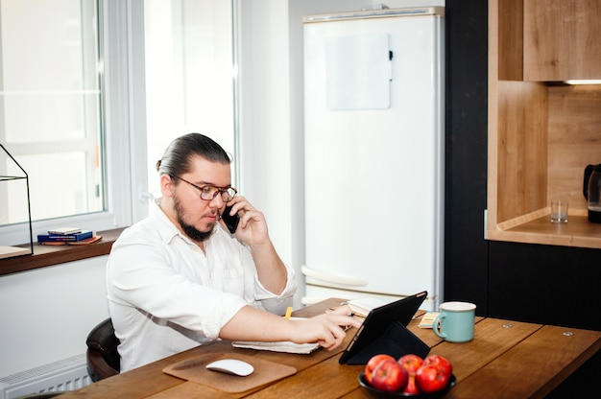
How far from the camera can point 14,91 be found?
296 centimetres

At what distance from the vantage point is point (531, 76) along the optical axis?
11.9 feet

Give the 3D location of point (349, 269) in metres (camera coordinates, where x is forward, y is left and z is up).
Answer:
(3.81, -0.23, -0.33)

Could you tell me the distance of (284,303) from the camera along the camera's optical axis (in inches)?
106

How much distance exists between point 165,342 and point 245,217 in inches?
18.9

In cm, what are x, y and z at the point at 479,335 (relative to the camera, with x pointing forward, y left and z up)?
(223, -50, -38)

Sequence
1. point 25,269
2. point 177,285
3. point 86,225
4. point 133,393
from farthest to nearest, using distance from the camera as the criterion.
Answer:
point 86,225
point 25,269
point 177,285
point 133,393

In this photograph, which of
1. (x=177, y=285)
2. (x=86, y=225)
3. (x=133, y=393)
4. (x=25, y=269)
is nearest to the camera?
(x=133, y=393)

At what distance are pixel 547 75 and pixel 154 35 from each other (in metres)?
1.74

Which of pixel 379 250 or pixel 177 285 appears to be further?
pixel 379 250

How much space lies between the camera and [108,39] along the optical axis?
328 centimetres

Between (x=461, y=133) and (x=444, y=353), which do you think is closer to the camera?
(x=444, y=353)

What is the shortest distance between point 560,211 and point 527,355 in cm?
185

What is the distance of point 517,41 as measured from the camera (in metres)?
3.62

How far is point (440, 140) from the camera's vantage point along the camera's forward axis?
3580 mm

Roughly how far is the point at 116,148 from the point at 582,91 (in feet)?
7.22

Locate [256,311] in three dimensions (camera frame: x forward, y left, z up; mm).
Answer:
(2080, 113, -288)

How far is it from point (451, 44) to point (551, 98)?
28.4 inches

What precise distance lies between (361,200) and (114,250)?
1.63 metres

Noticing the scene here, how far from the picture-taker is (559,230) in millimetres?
3469

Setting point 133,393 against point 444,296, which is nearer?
point 133,393

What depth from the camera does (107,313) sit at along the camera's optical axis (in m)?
3.15

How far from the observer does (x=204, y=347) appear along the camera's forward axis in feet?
7.09
